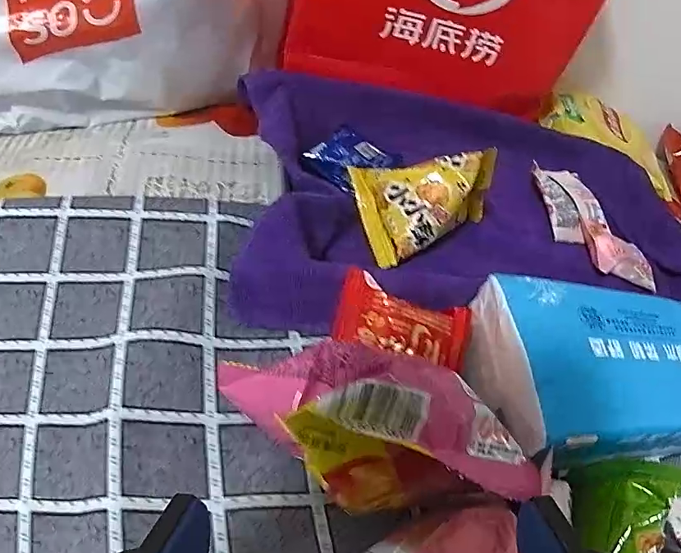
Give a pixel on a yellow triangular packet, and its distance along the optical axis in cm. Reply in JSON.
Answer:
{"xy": [420, 203], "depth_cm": 28.3}

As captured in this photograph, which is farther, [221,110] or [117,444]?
[221,110]

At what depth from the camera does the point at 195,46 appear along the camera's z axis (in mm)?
315

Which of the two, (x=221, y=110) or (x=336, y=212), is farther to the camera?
(x=221, y=110)

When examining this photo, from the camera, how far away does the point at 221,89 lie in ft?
1.20

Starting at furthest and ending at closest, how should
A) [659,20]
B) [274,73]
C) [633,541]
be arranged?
[659,20], [274,73], [633,541]

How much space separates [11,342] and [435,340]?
20.4 cm

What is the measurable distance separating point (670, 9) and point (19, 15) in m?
0.62

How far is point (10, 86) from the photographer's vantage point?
0.930 feet

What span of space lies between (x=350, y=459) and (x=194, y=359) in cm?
10.0

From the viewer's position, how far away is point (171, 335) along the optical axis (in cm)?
22.5

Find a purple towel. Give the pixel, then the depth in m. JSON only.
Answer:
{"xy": [502, 259], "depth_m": 0.321}

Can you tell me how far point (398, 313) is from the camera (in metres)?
0.22

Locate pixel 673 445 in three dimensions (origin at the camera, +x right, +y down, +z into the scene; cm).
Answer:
(18.1, 8.4, 21.9)

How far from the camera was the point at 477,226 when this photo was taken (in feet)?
1.10

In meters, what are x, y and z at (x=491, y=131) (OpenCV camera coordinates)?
(0.125, -0.127, 0.405)

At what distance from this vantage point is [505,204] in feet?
1.20

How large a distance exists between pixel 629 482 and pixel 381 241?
0.611 feet

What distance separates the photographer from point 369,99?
37.7cm
